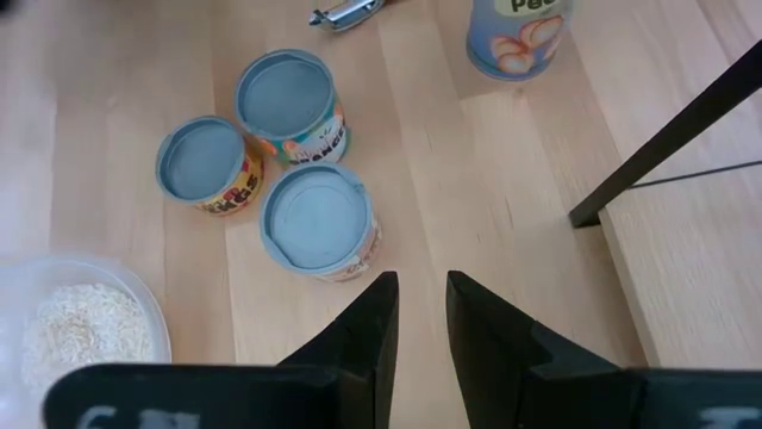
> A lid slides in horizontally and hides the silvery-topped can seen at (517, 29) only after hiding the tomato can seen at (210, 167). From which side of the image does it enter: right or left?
left
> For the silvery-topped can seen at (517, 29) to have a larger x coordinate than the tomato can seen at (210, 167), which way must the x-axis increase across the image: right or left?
right
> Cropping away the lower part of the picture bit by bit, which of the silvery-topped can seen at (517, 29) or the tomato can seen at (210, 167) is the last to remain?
the silvery-topped can
